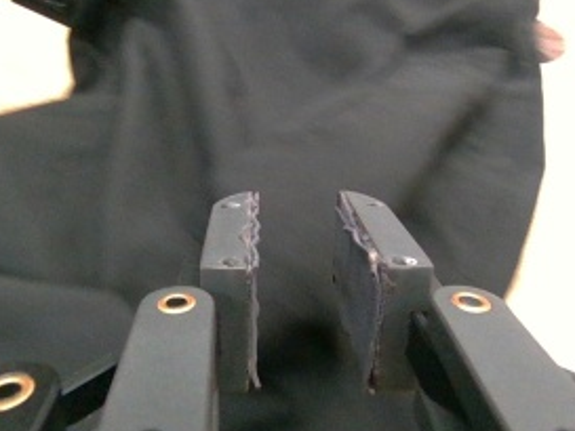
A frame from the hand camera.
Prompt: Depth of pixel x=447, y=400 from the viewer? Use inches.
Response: About 2.6 inches.

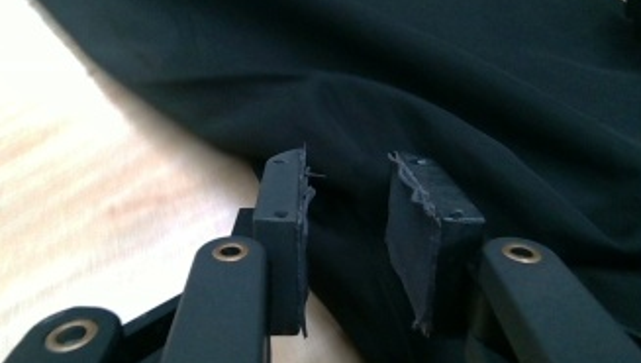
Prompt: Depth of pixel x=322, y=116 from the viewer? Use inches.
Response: About 6.1 inches.

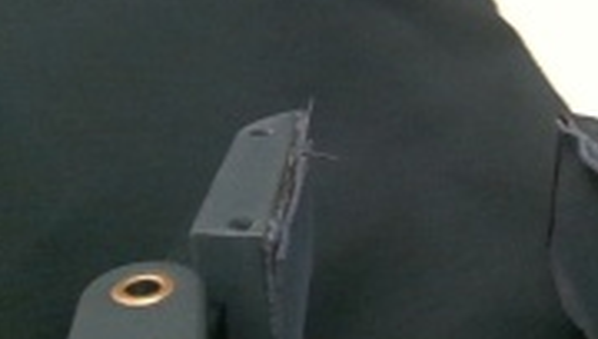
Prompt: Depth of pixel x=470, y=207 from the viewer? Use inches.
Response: About 6.0 inches.

